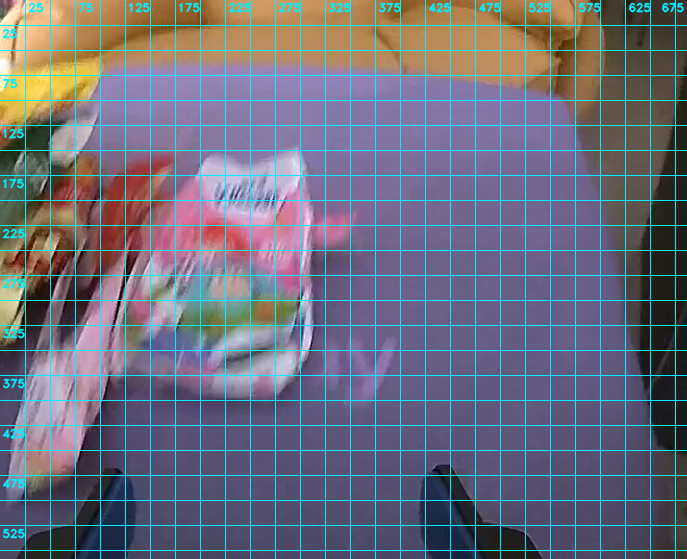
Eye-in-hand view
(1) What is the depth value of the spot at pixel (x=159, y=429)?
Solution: 18 centimeters
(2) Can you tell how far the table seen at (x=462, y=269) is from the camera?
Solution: 24 centimeters
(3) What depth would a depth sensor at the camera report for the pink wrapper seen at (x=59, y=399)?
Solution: 16 centimeters
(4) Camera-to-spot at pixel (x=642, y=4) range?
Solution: 269 centimeters
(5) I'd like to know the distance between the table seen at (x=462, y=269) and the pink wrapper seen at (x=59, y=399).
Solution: 16 centimeters
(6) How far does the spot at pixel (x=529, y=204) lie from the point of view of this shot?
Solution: 28 centimeters
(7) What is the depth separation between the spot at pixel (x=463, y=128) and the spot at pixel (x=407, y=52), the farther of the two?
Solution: 24 centimeters
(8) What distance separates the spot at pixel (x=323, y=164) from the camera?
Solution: 31 centimeters
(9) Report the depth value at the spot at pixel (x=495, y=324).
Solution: 21 centimeters
